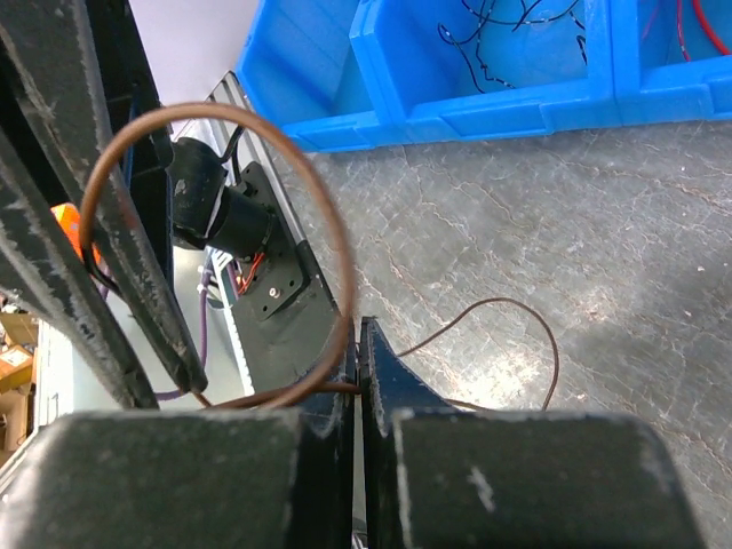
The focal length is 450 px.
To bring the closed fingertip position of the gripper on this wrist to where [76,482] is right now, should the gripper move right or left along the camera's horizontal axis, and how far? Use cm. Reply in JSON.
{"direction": "left", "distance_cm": 1.8}

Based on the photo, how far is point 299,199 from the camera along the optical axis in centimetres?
46.9

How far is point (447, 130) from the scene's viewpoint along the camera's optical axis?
1.080 feet

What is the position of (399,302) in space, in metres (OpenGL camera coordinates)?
(0.028, -0.022, -0.357)

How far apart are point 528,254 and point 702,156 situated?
0.112 m

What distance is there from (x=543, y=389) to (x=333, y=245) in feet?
0.737

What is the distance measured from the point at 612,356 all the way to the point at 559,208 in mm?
102

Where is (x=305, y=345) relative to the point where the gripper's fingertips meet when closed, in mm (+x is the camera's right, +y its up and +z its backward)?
(-50, -45, -252)

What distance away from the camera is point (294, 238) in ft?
1.493

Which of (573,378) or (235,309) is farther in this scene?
(235,309)

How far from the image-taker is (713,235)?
9.61 inches

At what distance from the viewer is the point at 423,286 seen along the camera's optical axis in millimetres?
348

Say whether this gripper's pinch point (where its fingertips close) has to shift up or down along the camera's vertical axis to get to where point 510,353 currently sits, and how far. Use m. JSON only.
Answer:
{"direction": "down", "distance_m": 0.034}

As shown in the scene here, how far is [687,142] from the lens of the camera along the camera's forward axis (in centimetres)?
26.5

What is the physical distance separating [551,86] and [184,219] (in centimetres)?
29.4

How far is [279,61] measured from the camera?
421mm

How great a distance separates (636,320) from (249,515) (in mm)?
277

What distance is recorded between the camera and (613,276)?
10.58 inches

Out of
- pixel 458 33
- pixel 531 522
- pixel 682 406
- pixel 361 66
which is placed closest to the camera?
pixel 531 522

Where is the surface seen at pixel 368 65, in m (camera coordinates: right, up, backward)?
(0.003, 0.149, -0.316)

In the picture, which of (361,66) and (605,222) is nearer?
(605,222)

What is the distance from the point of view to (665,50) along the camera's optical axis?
0.275 meters

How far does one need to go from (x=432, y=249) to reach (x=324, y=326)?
0.390 feet

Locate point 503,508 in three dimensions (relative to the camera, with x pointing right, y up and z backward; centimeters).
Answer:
(0.9, -1.6, -3.0)

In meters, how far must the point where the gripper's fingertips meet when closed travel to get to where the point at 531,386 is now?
0.176

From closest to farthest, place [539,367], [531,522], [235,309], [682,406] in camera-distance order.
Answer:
[531,522] < [682,406] < [539,367] < [235,309]

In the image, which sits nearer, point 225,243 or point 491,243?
point 491,243
